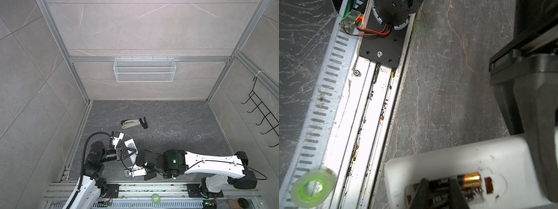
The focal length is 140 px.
(1) Should the TCP slide left or right to align with the remote control at 465,153?
Solution: Right
(2) vertical offset, wrist-cam image, gripper line to the remote control at 465,153
Solution: Up: 1.6 centimeters
(3) How far ahead of your fingertips is the remote control at 465,153, counting only the way the gripper faces?
Solution: ~1.1 centimeters
